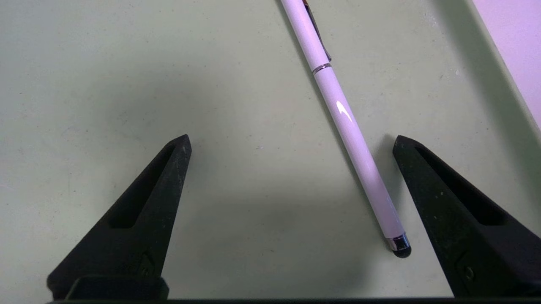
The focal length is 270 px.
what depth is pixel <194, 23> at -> 5.3in
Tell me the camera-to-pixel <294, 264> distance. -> 4.9in
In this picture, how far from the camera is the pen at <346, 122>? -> 4.8in
